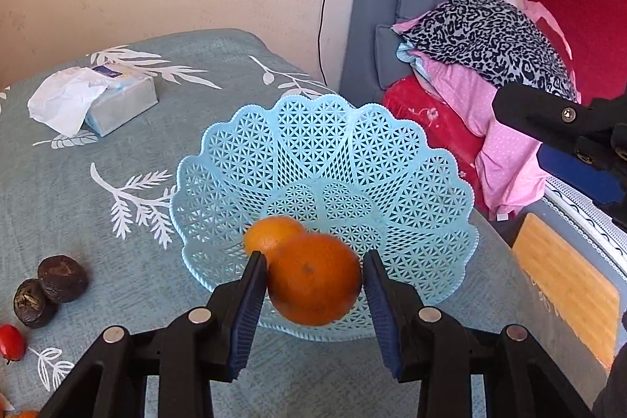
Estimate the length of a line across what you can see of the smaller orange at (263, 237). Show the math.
Actual span ≈ 3.9 cm
Edges: (245, 250), (293, 219)
Span in pixels = sqrt((293 - 245)^2 + (250 - 219)^2) = 57 px
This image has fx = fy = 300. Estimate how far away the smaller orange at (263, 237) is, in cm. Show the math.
Distance from the camera = focal length * actual span / span in pixels = 300 * 3.9 / 57 = 20.5 cm
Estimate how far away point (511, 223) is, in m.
0.99
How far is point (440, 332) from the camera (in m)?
0.07
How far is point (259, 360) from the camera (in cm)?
16.0
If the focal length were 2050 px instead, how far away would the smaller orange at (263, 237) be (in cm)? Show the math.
Distance from the camera = focal length * actual span / span in pixels = 2050 * 3.9 / 57 = 140.3 cm
